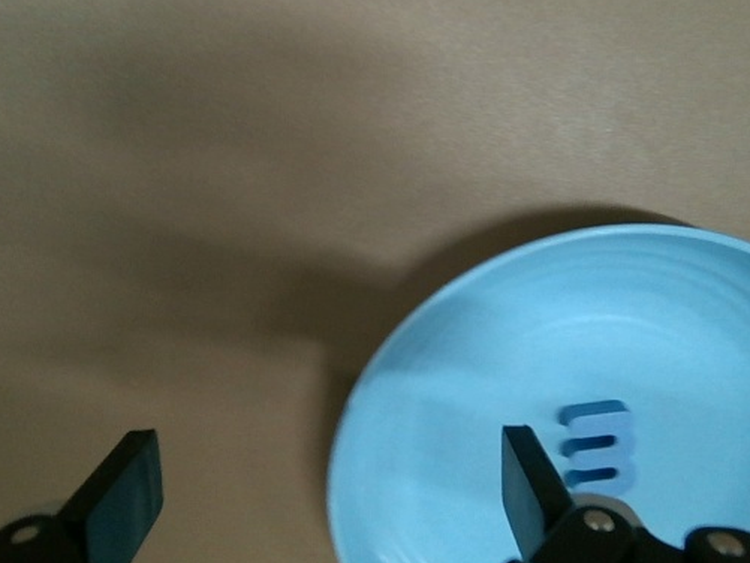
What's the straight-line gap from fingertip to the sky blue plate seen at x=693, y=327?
5.4 inches

